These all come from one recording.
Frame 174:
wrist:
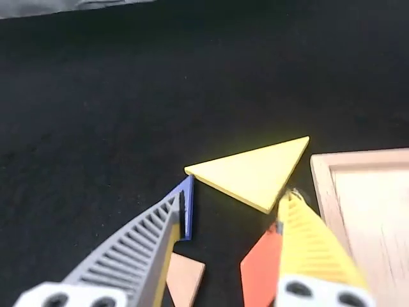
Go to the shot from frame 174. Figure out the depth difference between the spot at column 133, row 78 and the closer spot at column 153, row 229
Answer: 18.4 centimeters
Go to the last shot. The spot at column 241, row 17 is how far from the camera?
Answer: 31.8 centimeters
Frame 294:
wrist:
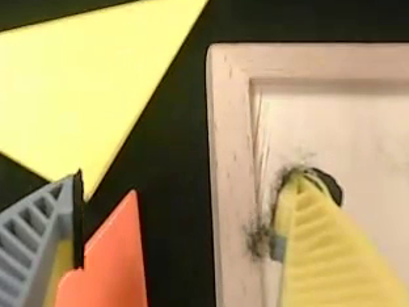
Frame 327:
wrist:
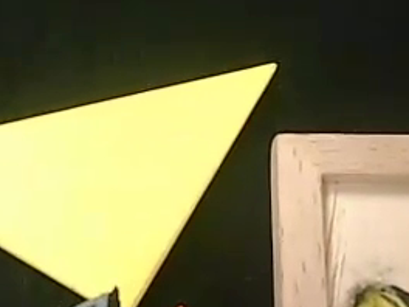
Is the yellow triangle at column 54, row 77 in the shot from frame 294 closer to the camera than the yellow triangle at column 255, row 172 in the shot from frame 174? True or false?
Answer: True
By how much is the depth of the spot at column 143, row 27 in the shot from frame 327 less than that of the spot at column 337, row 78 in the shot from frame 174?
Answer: 7.7 centimeters
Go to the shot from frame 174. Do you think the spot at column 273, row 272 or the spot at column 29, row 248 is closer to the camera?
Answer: The spot at column 273, row 272
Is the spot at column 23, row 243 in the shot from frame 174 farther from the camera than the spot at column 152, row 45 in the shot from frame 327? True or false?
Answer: True
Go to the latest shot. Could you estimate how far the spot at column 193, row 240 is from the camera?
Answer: 15.4 centimeters
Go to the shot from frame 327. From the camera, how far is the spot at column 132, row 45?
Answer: 16.8 centimeters
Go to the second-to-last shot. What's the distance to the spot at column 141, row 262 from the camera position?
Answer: 14.6 centimeters
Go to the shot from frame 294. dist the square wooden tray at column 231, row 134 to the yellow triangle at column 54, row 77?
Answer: 4.8 centimeters
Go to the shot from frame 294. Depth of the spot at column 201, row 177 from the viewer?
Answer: 15.7 centimeters
